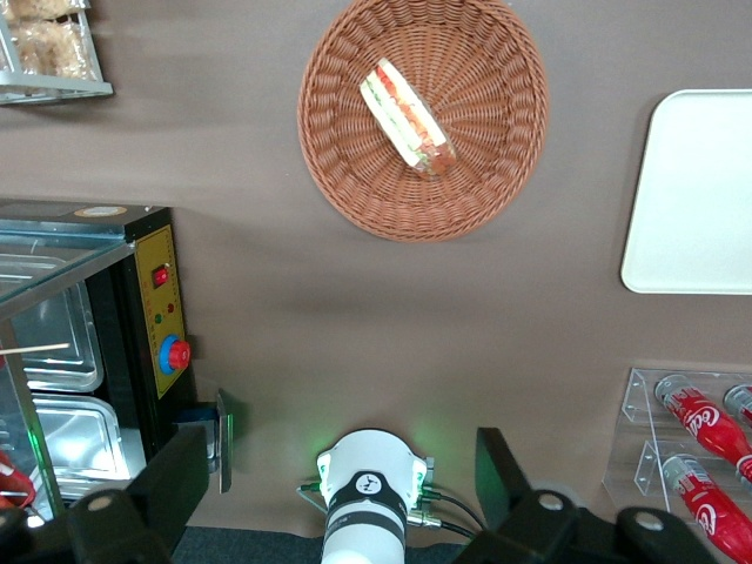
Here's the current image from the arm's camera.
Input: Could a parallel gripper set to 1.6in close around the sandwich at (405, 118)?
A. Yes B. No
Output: B
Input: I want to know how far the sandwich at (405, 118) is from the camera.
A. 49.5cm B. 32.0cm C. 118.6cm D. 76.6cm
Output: A
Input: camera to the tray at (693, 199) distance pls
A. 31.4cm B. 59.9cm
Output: B
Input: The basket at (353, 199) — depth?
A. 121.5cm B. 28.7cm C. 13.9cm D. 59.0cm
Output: D
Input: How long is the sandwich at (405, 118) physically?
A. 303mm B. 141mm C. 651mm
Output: B
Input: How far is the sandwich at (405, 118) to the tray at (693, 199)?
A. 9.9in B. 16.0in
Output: B
